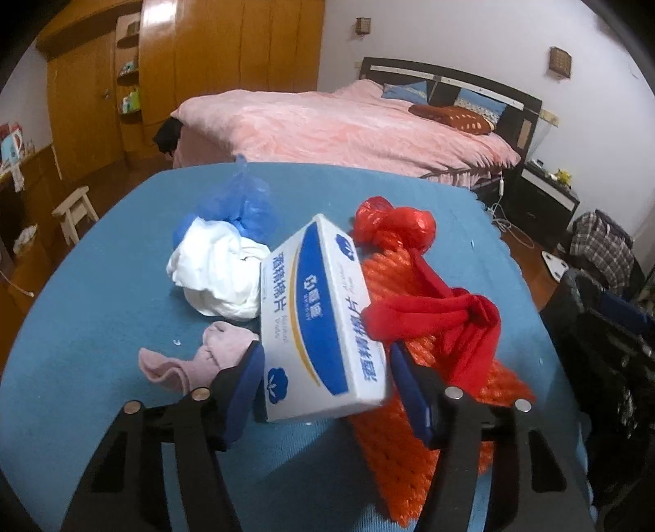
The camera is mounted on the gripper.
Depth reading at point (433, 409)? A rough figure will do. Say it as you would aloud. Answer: seven centimetres
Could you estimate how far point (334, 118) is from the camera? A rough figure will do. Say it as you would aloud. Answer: fifty-eight centimetres
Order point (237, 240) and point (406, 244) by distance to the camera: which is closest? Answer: point (237, 240)
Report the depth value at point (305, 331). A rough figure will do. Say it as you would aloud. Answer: eleven centimetres
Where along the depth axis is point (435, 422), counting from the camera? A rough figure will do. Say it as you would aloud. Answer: six centimetres
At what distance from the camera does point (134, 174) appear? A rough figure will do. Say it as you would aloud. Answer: one hundred sixty-eight centimetres
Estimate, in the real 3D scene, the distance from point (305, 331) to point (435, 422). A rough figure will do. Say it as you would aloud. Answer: seven centimetres
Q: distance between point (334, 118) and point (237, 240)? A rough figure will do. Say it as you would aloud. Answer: sixty centimetres
